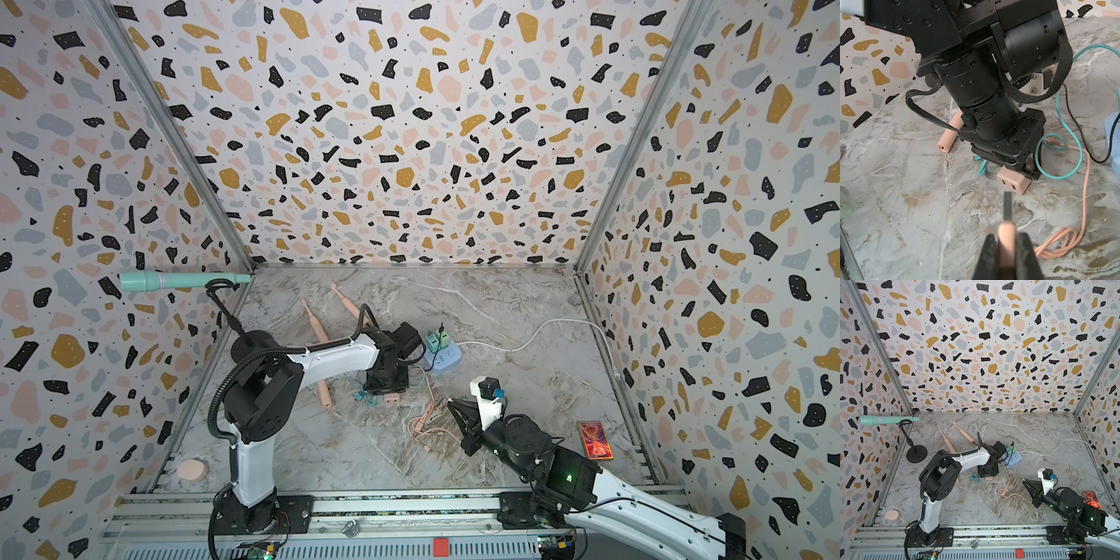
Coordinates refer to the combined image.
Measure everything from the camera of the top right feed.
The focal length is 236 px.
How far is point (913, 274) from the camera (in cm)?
29.6
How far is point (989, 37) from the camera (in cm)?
20.1
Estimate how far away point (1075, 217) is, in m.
0.28
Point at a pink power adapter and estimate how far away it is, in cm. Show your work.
Pixel: (1013, 183)
Edge pixels: (997, 172), (1027, 188)
Span in the image = sqrt((1027 - 997)^2 + (188 - 172)^2) = 34 px
Physical span ≈ 4.6 cm
Distance = focal length * physical span / span in the image = 236 * 4.6 / 34 = 31.9 cm
